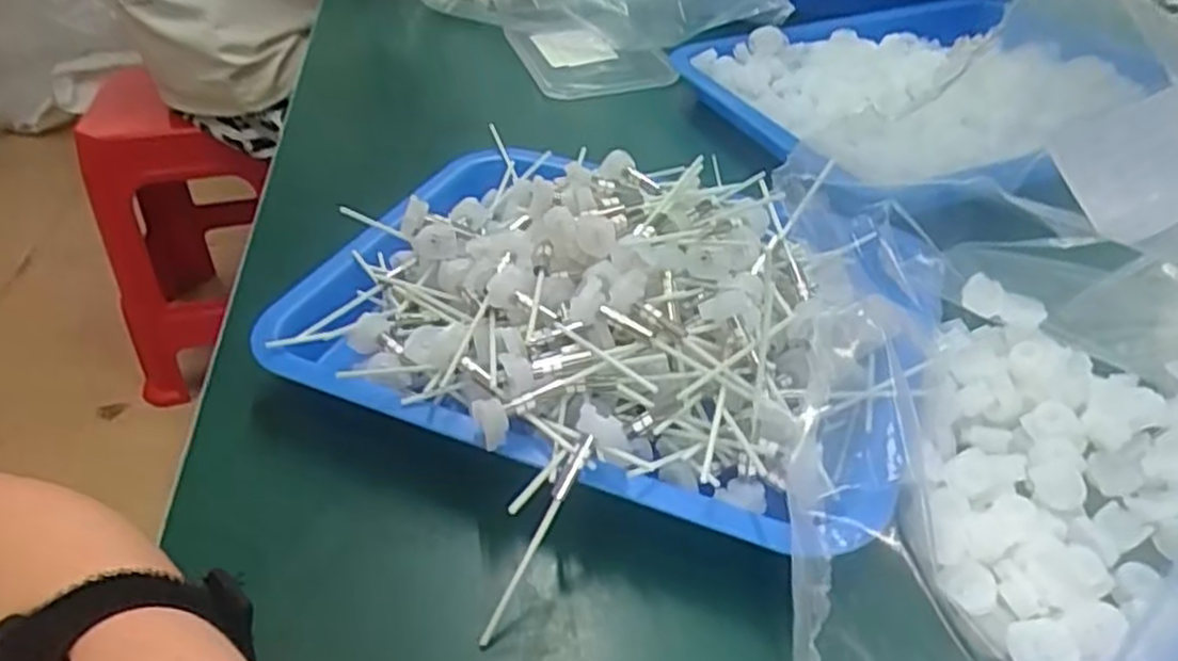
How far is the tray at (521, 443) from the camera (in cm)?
35.8
